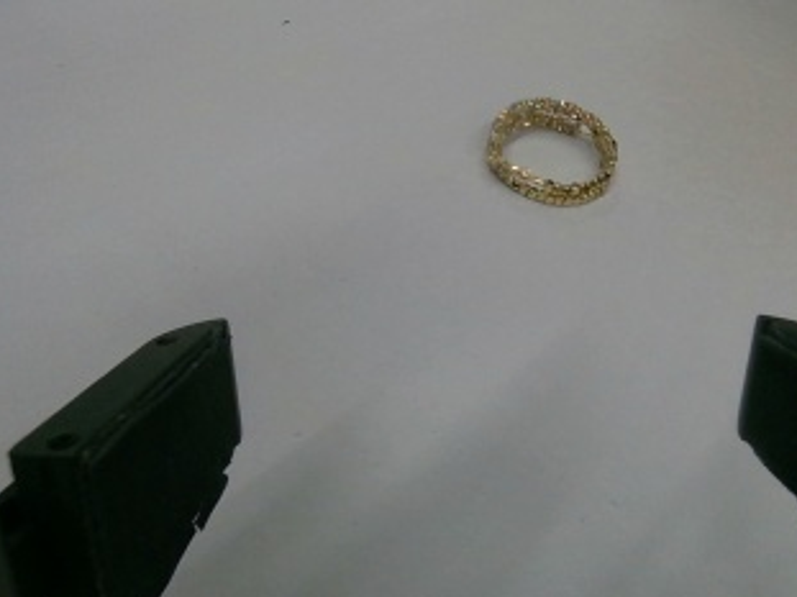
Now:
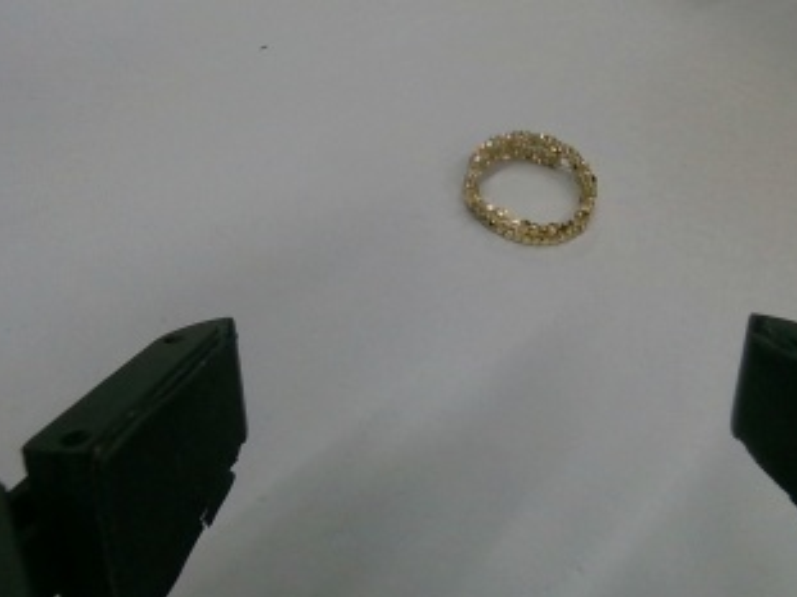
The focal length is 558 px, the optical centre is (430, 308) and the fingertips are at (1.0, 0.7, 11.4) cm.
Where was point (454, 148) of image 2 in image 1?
[475, 114]
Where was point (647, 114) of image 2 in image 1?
[663, 87]
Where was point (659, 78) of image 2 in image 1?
[674, 55]
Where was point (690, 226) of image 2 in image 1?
[710, 191]
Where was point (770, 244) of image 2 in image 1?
[788, 209]
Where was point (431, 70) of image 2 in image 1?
[451, 43]
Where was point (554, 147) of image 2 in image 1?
[575, 114]
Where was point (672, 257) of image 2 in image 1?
[693, 219]
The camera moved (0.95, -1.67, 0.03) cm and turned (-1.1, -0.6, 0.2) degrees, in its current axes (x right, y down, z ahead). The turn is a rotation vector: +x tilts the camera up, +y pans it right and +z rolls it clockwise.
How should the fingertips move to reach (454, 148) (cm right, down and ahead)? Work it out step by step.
Match in image 1: (475, 114)
Lens distortion: small
Without the rotation = (475, 114) rotated by (1.1, 0.6, -0.2) degrees = (481, 102)
Shift in y = 102 - 148 = -46 px
Pixels from centre = 102 - 308 = -206 px
Depth = (focal length · move down - pixels from centre · move ahead) / shift = (558 · (-1.67) - (-206) · 0.03) / (-46) = (-931.86 - (-6.18)) / (-46) = -925.68 / (-46) = 20.1 cm
Right of the camera = (x - centre x) · depth / focal length = (454 - 430) · 20.1 / 558 = 0.9 cm
Down from the camera = (y - centre y) · depth / focal length = (148 - 308) · 20.1 / 558 = -5.8 cm
Offset = (right, down, depth) - fingertips = (0.9, -5.8, 20.1) - (1.0, 0.7, 11.4) = (-0.1, -6.5, 8.7) cm
Between the fingers? no
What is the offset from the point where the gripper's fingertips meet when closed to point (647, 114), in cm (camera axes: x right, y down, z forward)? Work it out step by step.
Match in image 1: (663, 87)
Lens distortion: small
Without the rotation = (663, 87) rotated by (1.1, 0.6, -0.2) degrees = (671, 73)
Shift in y = 73 - 114 = -41 px
Pixels from centre = 73 - 308 = -235 px
Depth = (focal length · move down - pixels from centre · move ahead) / shift = (558 · (-1.67) - (-235) · 0.03) / (-41) = (-931.86 - (-7.05)) / (-41) = -924.81 / (-41) = 22.6 cm
Right of the camera = (x - centre x) · depth / focal length = (647 - 430) · 22.6 / 558 = 8.8 cm
Down from the camera = (y - centre y) · depth / focal length = (114 - 308) · 22.6 / 558 = -7.9 cm
Offset = (right, down, depth) - fingertips = (8.8, -7.9, 22.6) - (1.0, 0.7, 11.4) = (7.8, -8.6, 11.2) cm
Between the fingers? no
